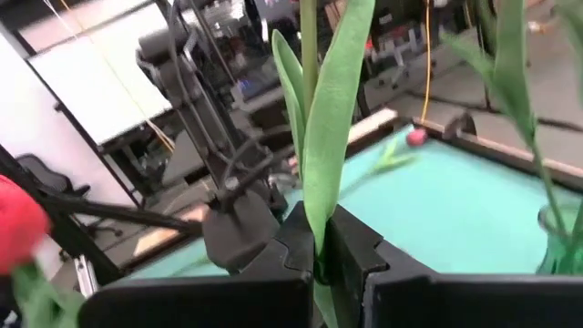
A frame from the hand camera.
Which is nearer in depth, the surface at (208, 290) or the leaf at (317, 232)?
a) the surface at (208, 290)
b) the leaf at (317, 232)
a) the surface at (208, 290)
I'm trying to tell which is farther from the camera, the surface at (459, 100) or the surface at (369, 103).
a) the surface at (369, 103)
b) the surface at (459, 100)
a) the surface at (369, 103)
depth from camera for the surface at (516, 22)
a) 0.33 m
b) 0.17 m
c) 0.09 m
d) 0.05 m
b) 0.17 m
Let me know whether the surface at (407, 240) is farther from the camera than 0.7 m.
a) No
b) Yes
a) No
